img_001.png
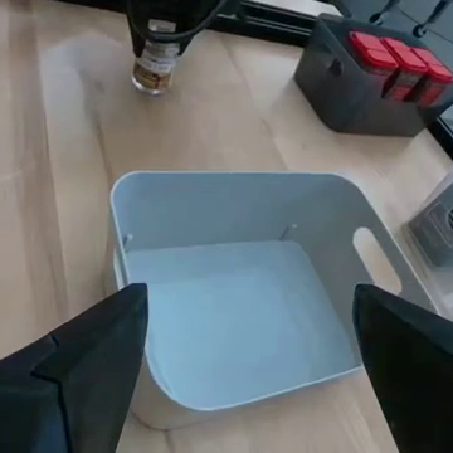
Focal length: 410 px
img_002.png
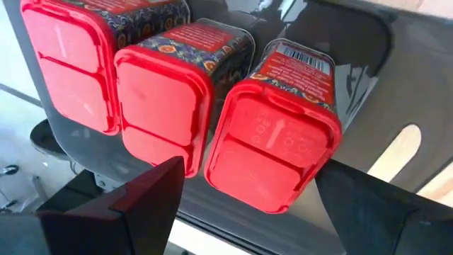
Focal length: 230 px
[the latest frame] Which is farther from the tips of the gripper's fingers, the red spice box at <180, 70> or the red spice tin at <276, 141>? The red spice box
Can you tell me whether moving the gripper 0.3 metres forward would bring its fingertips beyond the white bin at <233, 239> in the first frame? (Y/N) Y
